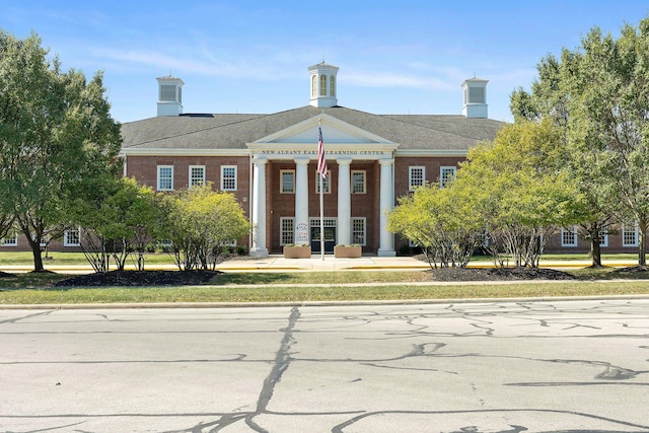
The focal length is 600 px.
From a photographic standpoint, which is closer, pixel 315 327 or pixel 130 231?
pixel 315 327

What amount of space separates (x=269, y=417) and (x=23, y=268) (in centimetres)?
2602

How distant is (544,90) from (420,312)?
19858 millimetres

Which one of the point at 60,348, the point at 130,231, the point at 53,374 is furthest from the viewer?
the point at 130,231

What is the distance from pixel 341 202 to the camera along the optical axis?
38875 mm

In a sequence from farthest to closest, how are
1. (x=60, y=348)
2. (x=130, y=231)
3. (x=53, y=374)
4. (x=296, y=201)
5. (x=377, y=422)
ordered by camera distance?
(x=296, y=201), (x=130, y=231), (x=60, y=348), (x=53, y=374), (x=377, y=422)

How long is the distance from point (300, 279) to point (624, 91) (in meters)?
14.2

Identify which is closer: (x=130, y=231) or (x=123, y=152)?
(x=130, y=231)

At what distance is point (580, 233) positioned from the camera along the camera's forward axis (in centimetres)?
3017

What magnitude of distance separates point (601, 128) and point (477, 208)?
6169mm

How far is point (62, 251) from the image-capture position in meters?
41.8

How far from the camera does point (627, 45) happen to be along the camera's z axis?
2309 centimetres

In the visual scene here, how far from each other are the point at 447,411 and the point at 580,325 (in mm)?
6611

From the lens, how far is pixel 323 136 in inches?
1550

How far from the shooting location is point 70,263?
3184 centimetres

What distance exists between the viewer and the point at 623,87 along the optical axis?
23.3 metres

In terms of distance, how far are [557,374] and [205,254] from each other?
18.7 meters

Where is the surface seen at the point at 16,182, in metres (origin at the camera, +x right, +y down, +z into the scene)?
(-9.96, -1.12, 19.48)

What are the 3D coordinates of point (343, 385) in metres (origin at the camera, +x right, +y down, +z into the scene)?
(0.22, 1.96, 6.95)

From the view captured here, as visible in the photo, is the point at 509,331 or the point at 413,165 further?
the point at 413,165

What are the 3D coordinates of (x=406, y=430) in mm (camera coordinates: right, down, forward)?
(731, 1917, 5395)

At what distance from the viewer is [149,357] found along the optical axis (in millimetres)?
8656

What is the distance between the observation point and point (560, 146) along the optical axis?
2678cm
